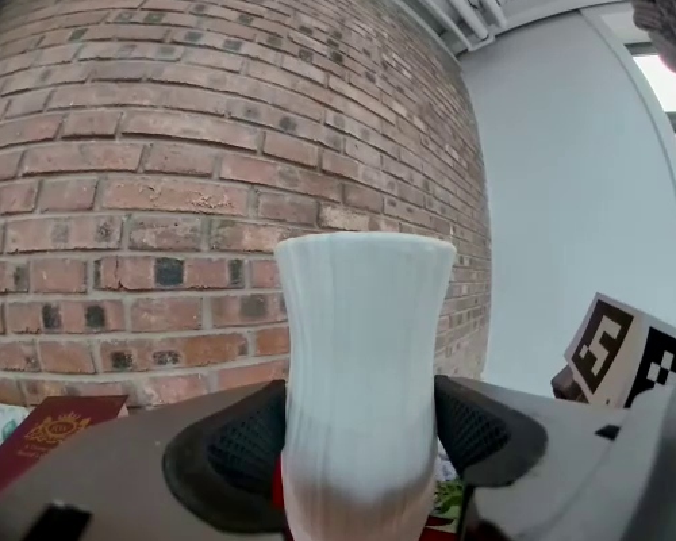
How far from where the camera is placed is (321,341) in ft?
0.200

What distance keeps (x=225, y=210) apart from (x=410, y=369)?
338mm

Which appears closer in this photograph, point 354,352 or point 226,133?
point 354,352

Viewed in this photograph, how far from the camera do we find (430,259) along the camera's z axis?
5.9 centimetres

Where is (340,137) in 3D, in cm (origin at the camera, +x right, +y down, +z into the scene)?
(0.0, -30.1, 42.0)

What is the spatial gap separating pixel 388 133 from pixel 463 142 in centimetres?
60.3

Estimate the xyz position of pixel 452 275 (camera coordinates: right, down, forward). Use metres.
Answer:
(0.420, 0.014, 0.684)

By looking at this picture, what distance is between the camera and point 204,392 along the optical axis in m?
0.267

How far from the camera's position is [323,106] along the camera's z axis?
39.6 centimetres

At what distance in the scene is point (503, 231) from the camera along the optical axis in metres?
0.924

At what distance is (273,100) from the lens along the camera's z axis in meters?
0.334

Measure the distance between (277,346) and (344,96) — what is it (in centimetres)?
58.3

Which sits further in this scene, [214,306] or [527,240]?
[527,240]

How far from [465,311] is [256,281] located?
81.5cm

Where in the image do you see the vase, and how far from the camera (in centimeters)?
[360,345], 5.8 centimeters

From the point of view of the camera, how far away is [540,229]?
2.547 ft

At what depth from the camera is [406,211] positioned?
540 millimetres

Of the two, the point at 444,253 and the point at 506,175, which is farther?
the point at 506,175
